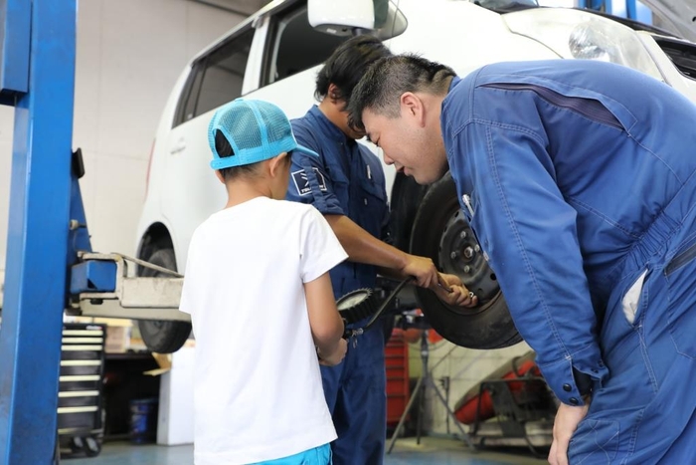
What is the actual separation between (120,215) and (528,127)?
6390mm

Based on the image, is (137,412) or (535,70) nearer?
(535,70)

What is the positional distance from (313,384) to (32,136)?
3.71 feet

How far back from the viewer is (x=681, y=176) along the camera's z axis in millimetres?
1063

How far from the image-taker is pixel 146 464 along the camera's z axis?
4.55 m

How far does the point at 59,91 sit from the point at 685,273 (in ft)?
5.42

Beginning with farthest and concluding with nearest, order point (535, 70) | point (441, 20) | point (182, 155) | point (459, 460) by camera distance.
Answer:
point (459, 460), point (182, 155), point (441, 20), point (535, 70)

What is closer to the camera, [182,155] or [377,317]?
[377,317]

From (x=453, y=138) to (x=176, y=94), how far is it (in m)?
3.18

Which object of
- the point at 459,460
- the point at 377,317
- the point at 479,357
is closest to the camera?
the point at 377,317

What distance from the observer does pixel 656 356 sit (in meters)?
1.03

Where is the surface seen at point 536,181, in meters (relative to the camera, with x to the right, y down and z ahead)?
(0.29, -0.08, 1.06)

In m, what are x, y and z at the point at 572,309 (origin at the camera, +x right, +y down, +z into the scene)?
(0.33, 0.11, 1.04)

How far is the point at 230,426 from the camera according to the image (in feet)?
4.06

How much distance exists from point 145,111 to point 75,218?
5470mm

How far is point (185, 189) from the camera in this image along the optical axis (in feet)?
11.4

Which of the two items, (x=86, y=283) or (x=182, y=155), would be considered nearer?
(x=86, y=283)

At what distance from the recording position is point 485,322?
6.56 ft

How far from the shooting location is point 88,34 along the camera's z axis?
698 cm

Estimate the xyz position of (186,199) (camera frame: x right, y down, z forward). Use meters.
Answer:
(-0.79, -0.16, 3.43)

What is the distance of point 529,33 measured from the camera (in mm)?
2029

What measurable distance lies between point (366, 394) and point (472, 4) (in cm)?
127

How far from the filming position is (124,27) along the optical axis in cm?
720
